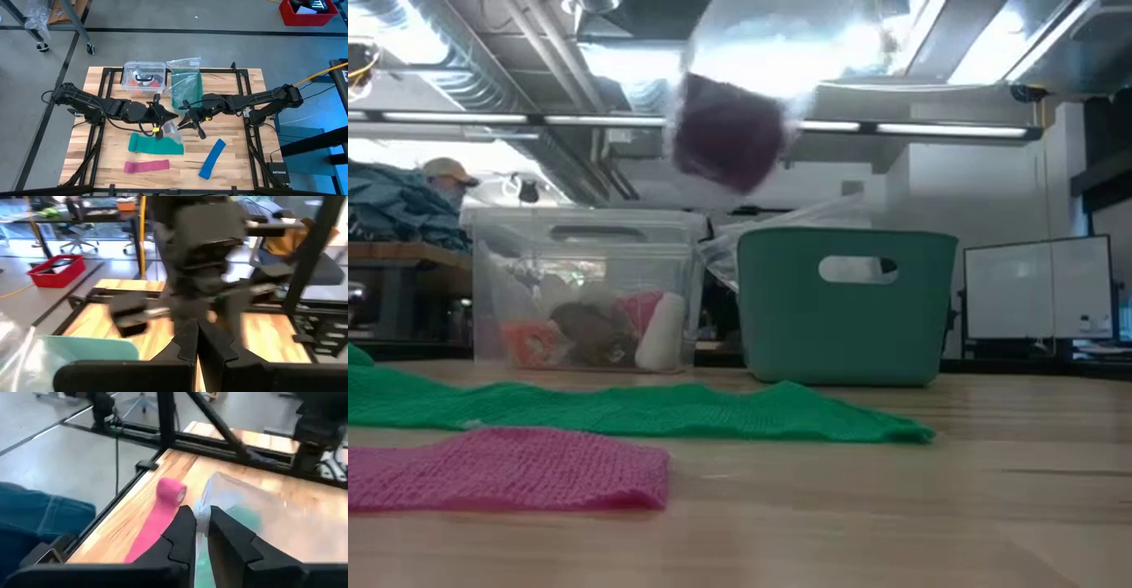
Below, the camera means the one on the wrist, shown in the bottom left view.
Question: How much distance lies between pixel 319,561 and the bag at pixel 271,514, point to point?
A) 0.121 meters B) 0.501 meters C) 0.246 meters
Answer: A

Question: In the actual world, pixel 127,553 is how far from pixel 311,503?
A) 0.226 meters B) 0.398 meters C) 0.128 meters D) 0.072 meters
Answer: B

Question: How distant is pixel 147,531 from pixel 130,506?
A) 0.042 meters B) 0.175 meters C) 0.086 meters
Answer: C

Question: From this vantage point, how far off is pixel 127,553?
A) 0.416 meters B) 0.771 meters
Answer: A

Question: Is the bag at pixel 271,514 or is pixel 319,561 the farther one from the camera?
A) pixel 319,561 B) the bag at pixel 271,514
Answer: B

